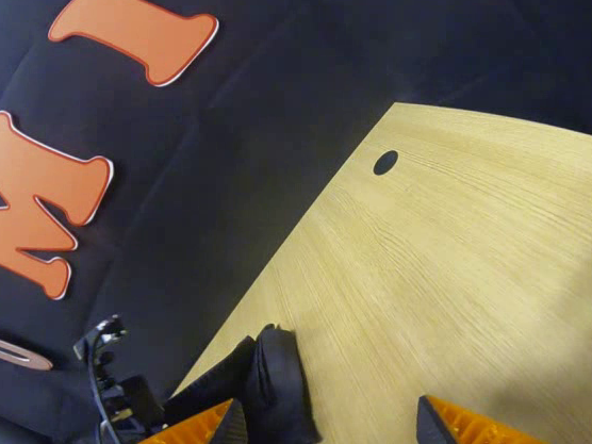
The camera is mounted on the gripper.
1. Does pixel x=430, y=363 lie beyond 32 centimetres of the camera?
No.
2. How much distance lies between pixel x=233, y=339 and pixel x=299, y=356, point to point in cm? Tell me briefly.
Roughly 26.8 centimetres.
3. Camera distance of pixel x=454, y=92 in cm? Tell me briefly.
Close to 61.3 centimetres.
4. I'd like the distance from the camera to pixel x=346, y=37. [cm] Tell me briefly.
About 54.5 centimetres.
